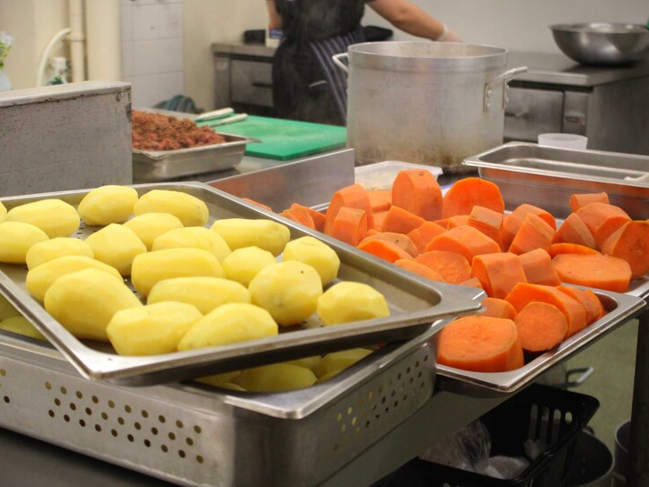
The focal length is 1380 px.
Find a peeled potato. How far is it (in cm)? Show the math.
Position in the image: (199, 292)
Endpoints: (150, 290), (251, 296)
Size in the image = √((251 − 150)² + (296 − 290)²) = 101 px
True size ≈ 11.4 cm
Distance = focal length × true size ÷ size in the image = 1380 × 11.4 ÷ 101 = 155.8 cm
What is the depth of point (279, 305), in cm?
156.1
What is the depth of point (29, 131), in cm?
210.5
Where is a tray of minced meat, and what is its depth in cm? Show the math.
Position in the image: (180, 148)
Endpoints: (132, 145), (256, 141)
Size in the image = √((256 − 132)² + (145 − 141)²) = 124 px
True size ≈ 25.2 cm
Distance = focal length × true size ÷ size in the image = 1380 × 25.2 ÷ 124 = 280.5 cm
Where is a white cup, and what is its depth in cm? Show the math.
Position in the image: (563, 141)
Endpoints: (537, 139), (587, 142)
Size in the image = √((587 − 537)² + (142 − 139)²) = 50 px
True size ≈ 10.4 cm
Distance = focal length × true size ÷ size in the image = 1380 × 10.4 ÷ 50 = 287.0 cm
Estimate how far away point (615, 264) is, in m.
2.122
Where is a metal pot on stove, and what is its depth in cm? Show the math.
Position in the image: (425, 100)
Endpoints: (349, 103), (504, 98)
Size in the image = √((504 − 349)² + (103 − 98)²) = 155 px
True size ≈ 30.6 cm
Distance = focal length × true size ÷ size in the image = 1380 × 30.6 ÷ 155 = 272.4 cm
